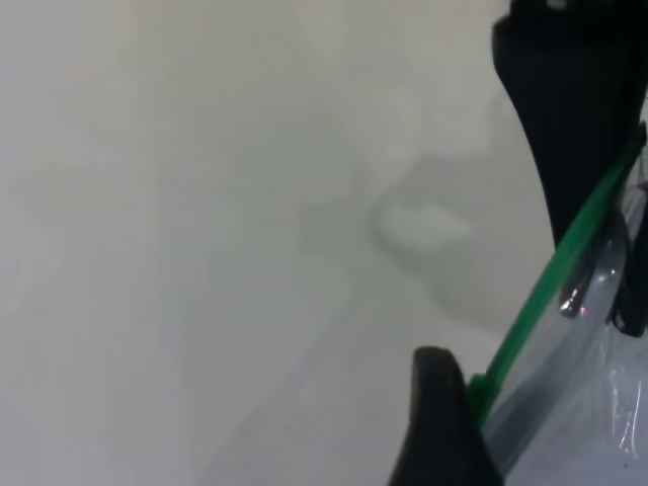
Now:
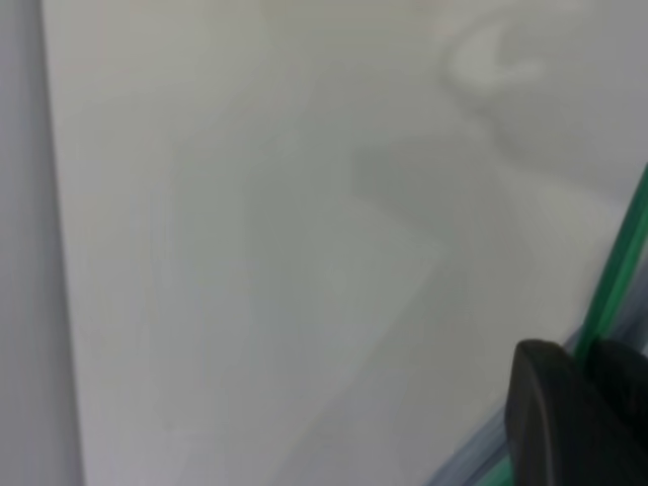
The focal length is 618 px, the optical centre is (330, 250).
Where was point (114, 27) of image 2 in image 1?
[30, 153]
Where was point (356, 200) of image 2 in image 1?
[262, 329]
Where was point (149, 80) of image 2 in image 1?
[62, 205]
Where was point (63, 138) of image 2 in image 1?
out of view
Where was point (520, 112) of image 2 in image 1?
[410, 252]
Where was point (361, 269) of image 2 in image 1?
[266, 398]
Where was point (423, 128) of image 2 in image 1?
[324, 262]
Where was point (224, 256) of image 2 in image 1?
[130, 384]
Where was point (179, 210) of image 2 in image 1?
[86, 335]
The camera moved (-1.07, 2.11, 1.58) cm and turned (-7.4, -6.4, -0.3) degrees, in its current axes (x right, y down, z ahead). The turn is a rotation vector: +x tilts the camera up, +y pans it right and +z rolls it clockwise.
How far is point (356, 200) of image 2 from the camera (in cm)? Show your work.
Match in image 1: (262, 329)
Lens distortion: small
Corrected for the turn = (262, 329) rotated by (7.4, 6.4, 0.3) degrees = (331, 248)
Parallax in y = 248 - 200 = 48 px
Pixels from centre = 248 - 250 = -2 px
Depth = (focal length * move down - pixels from centre * move ahead) / parallax = (618 * 2.11 - (-2) * 1.58) / 48 = (1303.98 - (-3.16)) / 48 = 1307.14 / 48 = 27.2 cm
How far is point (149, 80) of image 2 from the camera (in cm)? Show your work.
Match in image 1: (62, 205)
Lens distortion: small
Corrected for the turn = (62, 205) rotated by (7.4, 6.4, 0.3) degrees = (137, 126)
Parallax in y = 126 - 80 = 46 px
Pixels from centre = 126 - 250 = -124 px
Depth = (focal length * move down - pixels from centre * move ahead) / parallax = (618 * 2.11 - (-124) * 1.58) / 46 = (1303.98 - (-195.92)) / 46 = 1499.9 / 46 = 32.6 cm
